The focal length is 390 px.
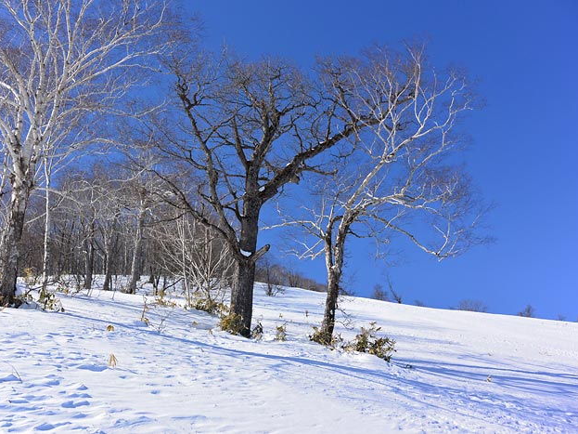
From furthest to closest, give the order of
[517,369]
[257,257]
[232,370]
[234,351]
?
[517,369], [257,257], [234,351], [232,370]

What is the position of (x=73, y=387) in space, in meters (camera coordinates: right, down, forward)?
(-1.81, 1.43, 3.23)

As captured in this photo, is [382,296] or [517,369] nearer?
[517,369]

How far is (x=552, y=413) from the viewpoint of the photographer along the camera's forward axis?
6.16 metres

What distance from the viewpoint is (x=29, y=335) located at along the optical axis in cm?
505

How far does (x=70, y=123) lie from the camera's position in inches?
409

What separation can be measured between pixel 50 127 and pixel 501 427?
9.42 meters

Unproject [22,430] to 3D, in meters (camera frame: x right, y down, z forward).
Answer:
(-1.60, 1.28, 2.30)

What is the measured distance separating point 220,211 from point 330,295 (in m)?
4.34

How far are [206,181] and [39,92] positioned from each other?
13.9 ft

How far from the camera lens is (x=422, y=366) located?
9.73 meters

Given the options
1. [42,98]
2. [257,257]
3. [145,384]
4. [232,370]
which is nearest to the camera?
[145,384]

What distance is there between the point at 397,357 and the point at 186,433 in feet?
32.2

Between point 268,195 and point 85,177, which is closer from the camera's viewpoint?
point 268,195

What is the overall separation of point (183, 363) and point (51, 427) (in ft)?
8.28

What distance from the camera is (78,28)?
27.5ft

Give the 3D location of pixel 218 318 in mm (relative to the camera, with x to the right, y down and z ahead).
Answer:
(-2134, 3052, 11721)

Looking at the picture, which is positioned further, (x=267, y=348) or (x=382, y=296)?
(x=382, y=296)

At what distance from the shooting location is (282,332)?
403 inches

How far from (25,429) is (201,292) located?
569 inches

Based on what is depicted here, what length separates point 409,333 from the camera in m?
17.7

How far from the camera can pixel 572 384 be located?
9.90 m

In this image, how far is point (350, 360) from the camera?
786 centimetres
